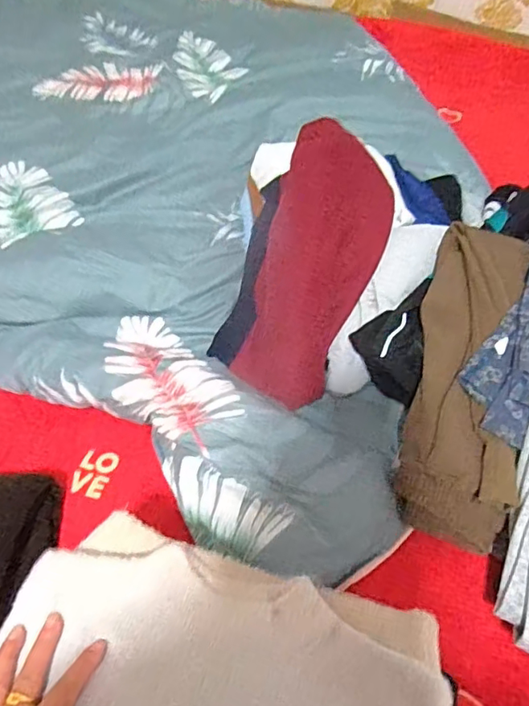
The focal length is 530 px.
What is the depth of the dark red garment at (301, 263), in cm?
73.2
